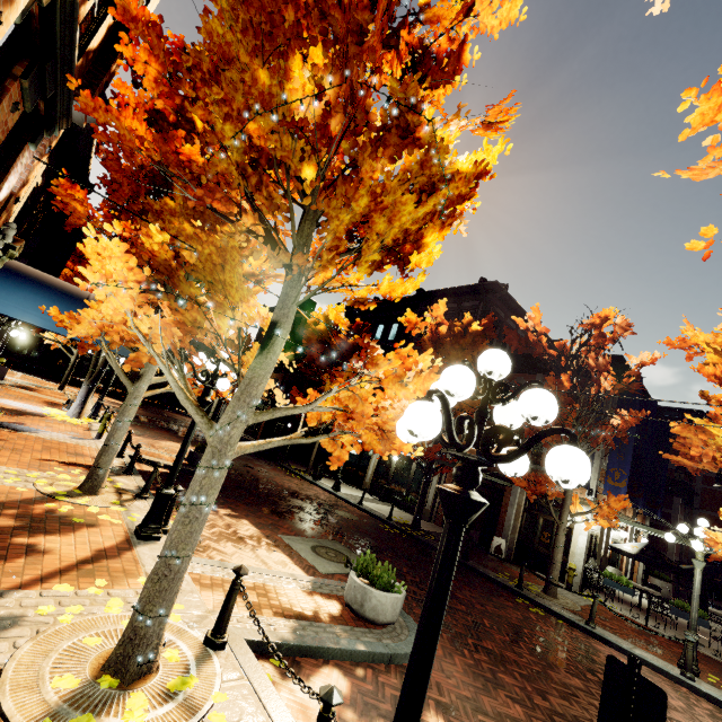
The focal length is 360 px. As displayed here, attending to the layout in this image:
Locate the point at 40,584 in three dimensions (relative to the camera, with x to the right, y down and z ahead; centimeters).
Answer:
(-385, 269, 434)

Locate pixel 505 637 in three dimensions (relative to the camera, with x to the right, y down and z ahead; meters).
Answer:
(3.07, 5.87, 7.66)

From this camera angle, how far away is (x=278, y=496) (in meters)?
14.0

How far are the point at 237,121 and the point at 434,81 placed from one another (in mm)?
2814

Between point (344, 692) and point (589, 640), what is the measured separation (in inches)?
332

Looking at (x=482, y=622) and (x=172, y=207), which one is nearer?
(x=172, y=207)

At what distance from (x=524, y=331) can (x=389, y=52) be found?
21.7 meters

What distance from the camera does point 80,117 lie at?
23.4 feet

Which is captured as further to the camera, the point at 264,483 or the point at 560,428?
the point at 264,483

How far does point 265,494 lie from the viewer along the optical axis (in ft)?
44.9

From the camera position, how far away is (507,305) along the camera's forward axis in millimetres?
22906

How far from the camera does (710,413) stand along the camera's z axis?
33.2 feet

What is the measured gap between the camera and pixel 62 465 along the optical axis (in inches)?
352

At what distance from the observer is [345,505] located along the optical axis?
55.3 ft

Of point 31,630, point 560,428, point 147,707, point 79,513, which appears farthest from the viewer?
point 79,513

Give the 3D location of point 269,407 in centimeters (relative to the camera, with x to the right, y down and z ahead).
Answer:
(-906, 461, 3556)

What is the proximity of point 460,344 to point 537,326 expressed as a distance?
3.17m

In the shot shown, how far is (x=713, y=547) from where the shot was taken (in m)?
9.20

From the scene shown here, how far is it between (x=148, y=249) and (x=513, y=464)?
13.7 ft

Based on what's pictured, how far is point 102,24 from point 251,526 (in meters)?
10.8

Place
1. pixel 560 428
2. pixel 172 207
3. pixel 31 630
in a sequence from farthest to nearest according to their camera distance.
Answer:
pixel 172 207
pixel 31 630
pixel 560 428

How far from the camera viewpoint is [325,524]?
1225 cm

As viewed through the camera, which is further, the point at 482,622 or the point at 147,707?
the point at 482,622
